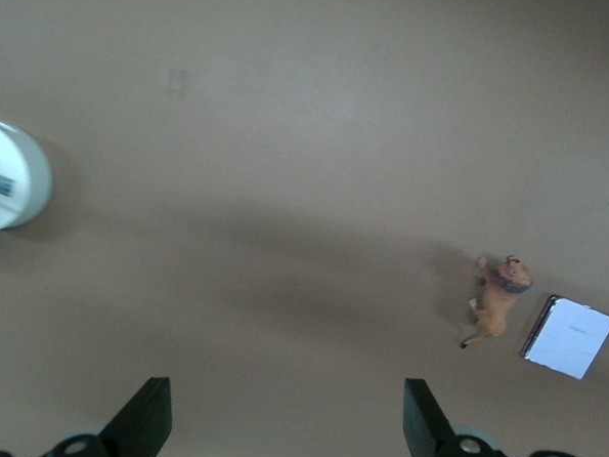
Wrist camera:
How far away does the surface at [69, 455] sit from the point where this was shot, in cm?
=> 10.0 cm.
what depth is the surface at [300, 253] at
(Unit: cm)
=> 45.7 cm.
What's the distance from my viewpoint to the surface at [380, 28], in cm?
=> 41.2 cm.
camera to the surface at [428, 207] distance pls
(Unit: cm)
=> 44.5 cm.
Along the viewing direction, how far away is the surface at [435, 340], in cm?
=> 47.4 cm.
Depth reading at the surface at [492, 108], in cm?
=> 42.4 cm.
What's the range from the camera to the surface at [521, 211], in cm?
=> 44.4 cm.
